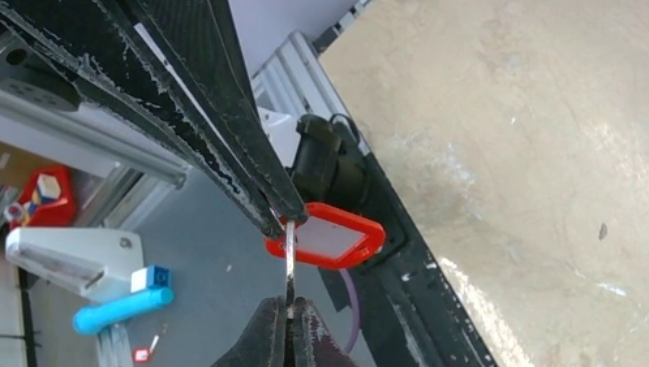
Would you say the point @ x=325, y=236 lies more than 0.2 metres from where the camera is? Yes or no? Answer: no
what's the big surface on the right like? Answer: a worn beige surface with scuffs
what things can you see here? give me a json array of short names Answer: ["black gripper fingers", "thin silvery metal piece", "red-rimmed object with a pale face", "black device", "metal frame rails", "bright blue cylinder", "white object", "small blue and white box", "red bin", "purple cable"]
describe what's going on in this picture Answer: a scuffed black gripper is holding a thin silvery piece of metal, with a red-rimmed object that has a pale face right by its tips. behind it there's a metal frame with a black device on it, and a worn beige surface fills the right side. over on the left there's a bright blue cylinder, a white object and a red bin with some colourful bits in it.
